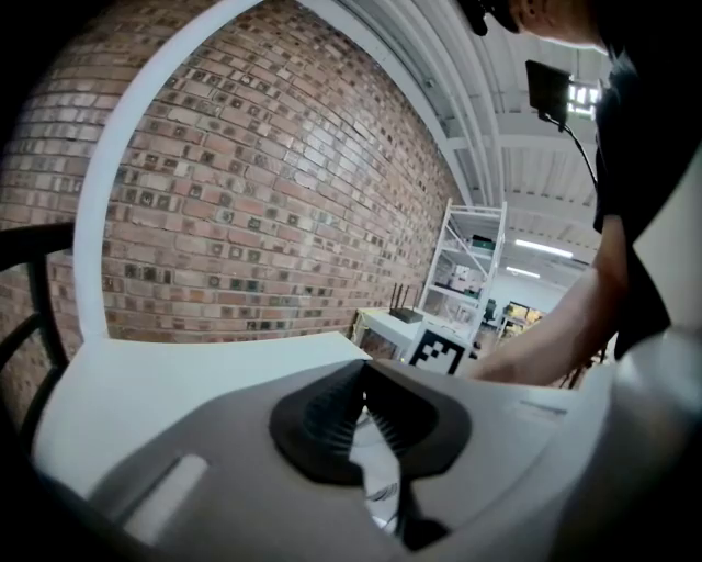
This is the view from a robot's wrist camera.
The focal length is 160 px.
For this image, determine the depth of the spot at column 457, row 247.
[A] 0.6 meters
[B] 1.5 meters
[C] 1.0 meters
B
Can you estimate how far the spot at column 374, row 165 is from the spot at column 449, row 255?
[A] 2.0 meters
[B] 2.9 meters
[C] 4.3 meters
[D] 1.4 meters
D
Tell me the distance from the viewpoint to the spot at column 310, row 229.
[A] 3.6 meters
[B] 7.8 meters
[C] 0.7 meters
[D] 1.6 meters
C
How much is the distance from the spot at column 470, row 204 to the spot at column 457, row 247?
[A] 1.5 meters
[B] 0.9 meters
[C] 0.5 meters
A
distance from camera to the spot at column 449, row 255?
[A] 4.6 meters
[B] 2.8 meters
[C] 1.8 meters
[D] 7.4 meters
C
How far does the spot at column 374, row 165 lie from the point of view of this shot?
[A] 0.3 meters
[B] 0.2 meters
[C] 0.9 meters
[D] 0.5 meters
C
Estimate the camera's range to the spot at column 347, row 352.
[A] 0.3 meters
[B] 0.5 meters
B
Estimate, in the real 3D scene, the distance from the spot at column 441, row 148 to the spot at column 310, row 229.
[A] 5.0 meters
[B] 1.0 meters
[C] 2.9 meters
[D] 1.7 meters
D
